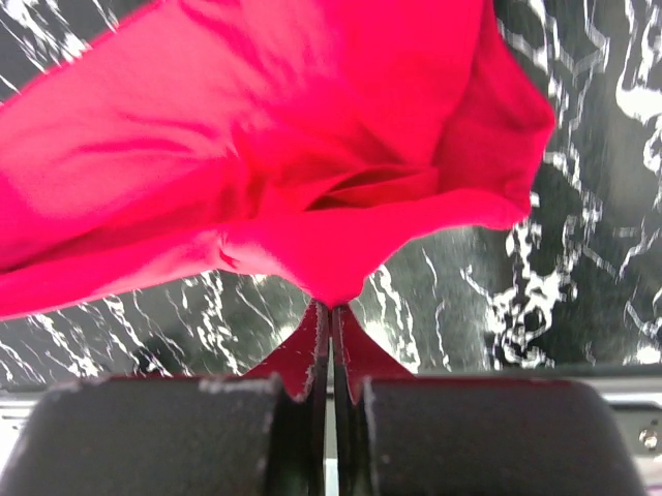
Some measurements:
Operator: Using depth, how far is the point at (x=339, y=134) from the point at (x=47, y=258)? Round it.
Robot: 14 in
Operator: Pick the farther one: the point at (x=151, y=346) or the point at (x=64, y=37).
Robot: the point at (x=151, y=346)
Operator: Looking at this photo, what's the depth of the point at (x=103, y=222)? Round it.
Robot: 16 in
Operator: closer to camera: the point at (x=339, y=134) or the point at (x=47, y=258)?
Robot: the point at (x=339, y=134)
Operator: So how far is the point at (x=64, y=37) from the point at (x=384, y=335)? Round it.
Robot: 15 in
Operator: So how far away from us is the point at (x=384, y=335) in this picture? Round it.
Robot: 16 in
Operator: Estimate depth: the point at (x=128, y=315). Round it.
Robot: 20 in
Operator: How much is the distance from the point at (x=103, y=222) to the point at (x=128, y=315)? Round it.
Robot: 6 in
